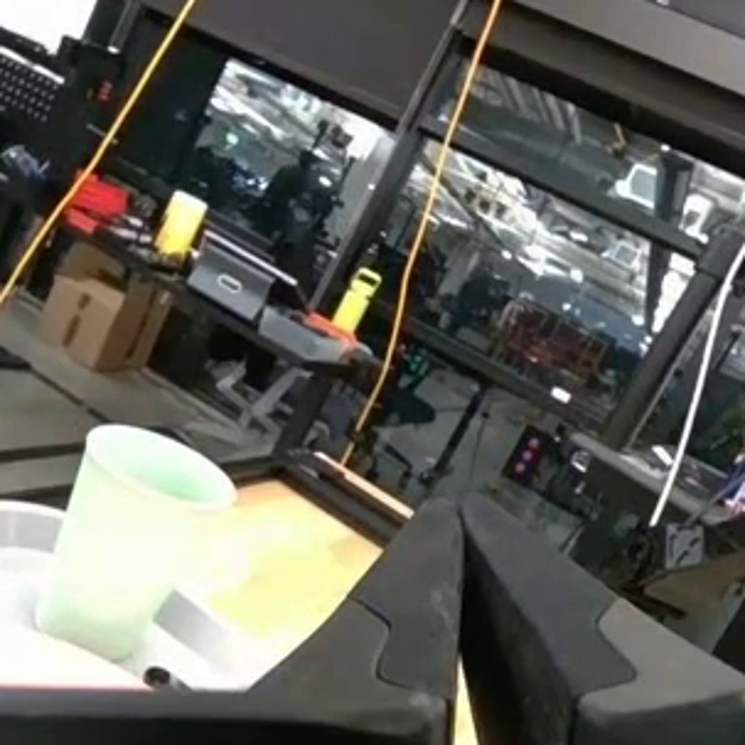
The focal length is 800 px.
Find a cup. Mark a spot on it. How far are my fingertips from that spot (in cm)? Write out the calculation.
Where the fingertips would meet: pixel (450, 540), depth ~ 11.0 cm
Cup: pixel (126, 475), depth ~ 41.8 cm
Ahead = object depth - fingertip depth = 41.8 - 11.0 = 30.8 cm
Right of the fingertips ~ -14.1 cm
Down from the fingertips ~ 2.0 cm
Distance = sqrt(ahead**2 + right**2 + down**2) = sqrt(30.8**2 + (-14.1)**2 + 2.0**2) = 33.9 cm
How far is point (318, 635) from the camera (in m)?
0.068
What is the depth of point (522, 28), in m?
2.916
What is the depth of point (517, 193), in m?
3.368
